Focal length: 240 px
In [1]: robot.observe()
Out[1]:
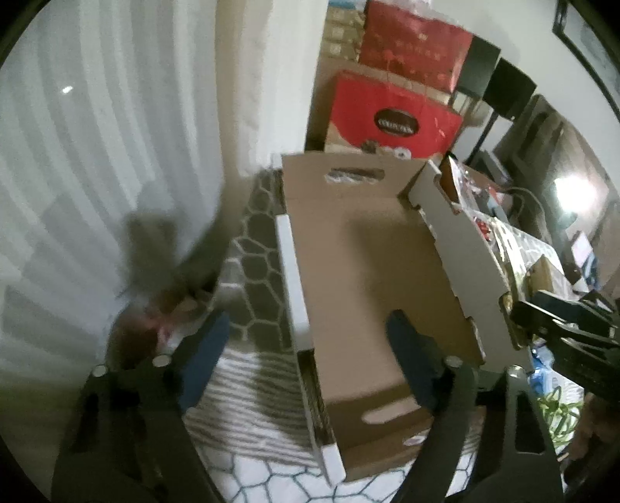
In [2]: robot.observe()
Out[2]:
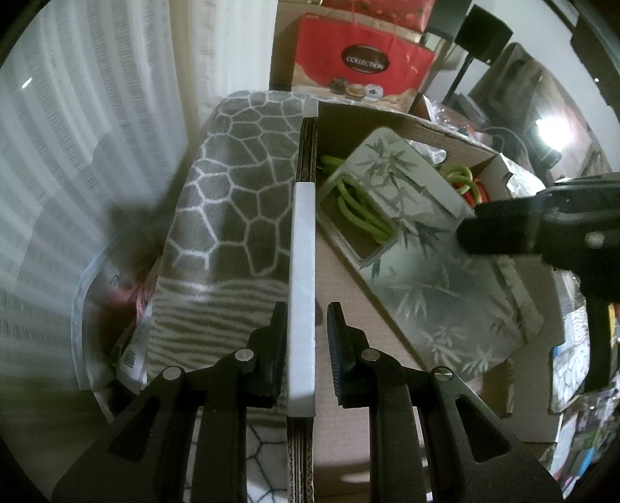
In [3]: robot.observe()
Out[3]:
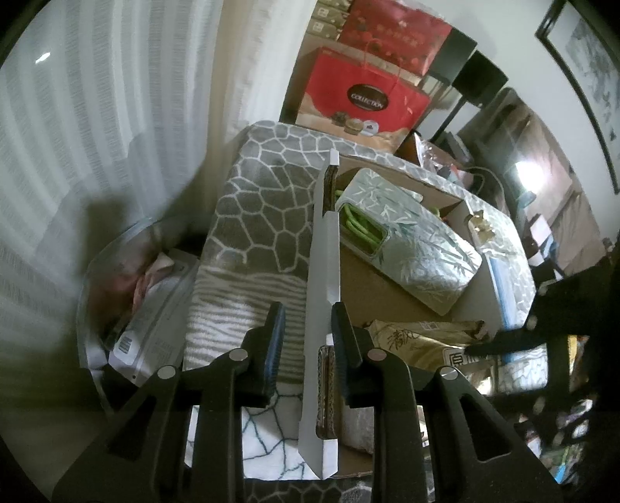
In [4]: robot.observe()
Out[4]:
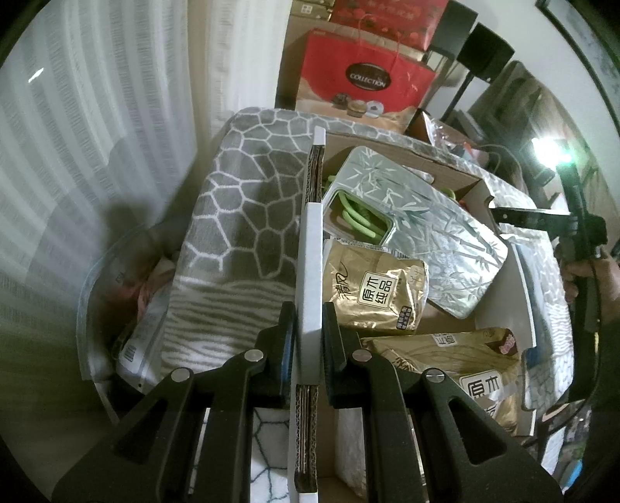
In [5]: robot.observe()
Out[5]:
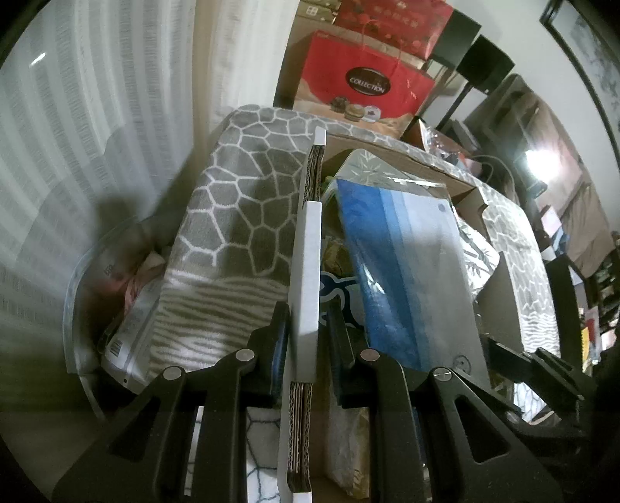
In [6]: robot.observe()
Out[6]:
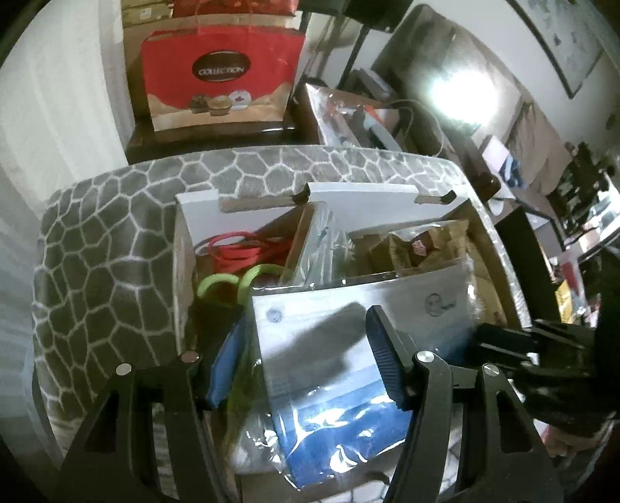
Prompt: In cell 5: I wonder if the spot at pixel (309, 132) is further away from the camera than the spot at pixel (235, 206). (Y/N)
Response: Y

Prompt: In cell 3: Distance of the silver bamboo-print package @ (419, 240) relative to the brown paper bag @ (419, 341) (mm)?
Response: approximately 86 mm

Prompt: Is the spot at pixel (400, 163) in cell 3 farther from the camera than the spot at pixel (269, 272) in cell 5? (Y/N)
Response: Y

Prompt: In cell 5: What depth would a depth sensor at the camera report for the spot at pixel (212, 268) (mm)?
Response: approximately 149 mm

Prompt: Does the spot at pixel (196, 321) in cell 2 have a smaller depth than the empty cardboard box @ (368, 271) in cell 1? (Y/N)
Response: Y

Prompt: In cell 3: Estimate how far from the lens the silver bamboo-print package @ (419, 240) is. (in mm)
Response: approximately 185 mm

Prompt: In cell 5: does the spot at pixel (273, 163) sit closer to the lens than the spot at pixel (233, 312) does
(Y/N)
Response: N

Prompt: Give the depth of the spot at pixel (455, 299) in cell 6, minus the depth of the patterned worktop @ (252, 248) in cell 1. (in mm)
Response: -65 mm

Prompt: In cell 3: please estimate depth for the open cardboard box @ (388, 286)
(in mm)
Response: approximately 201 mm

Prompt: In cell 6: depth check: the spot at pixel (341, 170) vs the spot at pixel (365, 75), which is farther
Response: the spot at pixel (365, 75)

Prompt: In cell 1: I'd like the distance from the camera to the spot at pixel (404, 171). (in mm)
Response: approximately 241 mm

